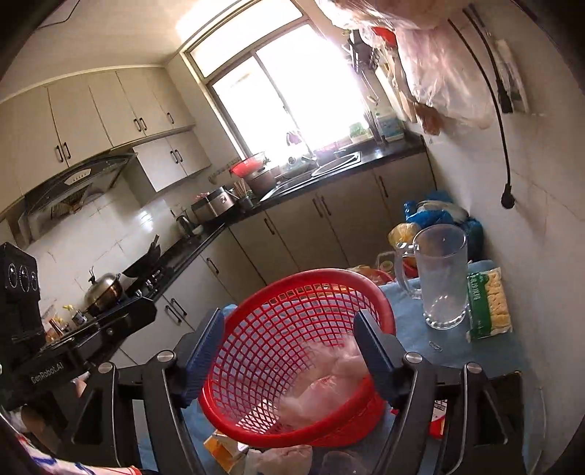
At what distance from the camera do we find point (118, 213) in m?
1.327

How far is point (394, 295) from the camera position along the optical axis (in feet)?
1.315

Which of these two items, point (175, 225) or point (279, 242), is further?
point (175, 225)

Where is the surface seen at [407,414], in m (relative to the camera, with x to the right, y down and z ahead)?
(0.034, 0.046, 0.045)

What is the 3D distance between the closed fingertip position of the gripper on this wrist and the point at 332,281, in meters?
0.137

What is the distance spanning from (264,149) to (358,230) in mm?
1111

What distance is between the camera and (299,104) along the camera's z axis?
1.518m

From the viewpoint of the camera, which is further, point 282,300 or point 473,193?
point 473,193

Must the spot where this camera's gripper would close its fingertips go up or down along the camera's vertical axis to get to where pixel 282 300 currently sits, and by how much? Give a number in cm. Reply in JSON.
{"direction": "down", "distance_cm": 2.6}

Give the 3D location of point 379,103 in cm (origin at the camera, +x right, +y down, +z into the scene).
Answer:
(61.2, -100.2, 118.0)

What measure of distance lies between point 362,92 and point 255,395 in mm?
1705

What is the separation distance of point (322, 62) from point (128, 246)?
2.042 metres

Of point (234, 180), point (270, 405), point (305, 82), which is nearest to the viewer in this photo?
point (270, 405)

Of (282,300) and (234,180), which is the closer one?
(282,300)

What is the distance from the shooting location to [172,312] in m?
1.072

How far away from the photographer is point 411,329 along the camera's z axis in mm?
320

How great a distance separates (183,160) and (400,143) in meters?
1.680

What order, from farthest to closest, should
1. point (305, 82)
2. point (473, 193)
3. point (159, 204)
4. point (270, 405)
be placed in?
point (159, 204) → point (305, 82) → point (473, 193) → point (270, 405)

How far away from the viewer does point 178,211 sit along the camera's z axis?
6.130 ft

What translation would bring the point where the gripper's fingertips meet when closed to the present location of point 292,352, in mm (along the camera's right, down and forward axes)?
(4, 99, 155)

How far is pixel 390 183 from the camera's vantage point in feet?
3.647

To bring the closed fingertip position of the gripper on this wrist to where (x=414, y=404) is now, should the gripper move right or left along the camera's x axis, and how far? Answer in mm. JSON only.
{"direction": "right", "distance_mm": 37}

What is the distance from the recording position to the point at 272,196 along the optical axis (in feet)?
4.935

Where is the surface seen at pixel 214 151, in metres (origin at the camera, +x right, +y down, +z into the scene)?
(-0.697, -0.949, 1.877)

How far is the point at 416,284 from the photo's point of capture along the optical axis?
389 millimetres

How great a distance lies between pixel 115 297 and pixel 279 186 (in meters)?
1.381
